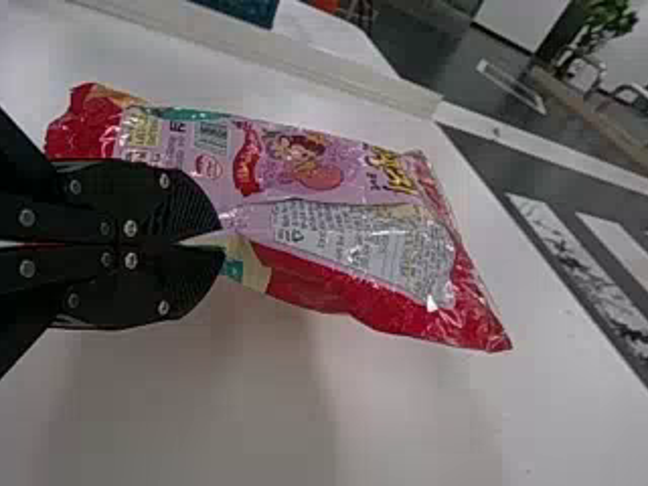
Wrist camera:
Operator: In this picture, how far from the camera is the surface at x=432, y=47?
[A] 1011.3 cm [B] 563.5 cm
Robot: [B] 563.5 cm
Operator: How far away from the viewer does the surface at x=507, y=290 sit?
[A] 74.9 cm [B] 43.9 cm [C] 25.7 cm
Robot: [B] 43.9 cm
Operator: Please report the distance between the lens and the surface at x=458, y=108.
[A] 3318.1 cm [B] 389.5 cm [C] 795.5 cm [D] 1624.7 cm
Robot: [B] 389.5 cm
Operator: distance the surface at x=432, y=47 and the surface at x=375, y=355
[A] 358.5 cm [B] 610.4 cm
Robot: [B] 610.4 cm
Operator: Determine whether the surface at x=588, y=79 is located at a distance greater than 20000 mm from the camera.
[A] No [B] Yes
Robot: [A] No
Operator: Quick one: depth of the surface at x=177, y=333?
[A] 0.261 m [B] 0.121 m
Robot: [A] 0.261 m
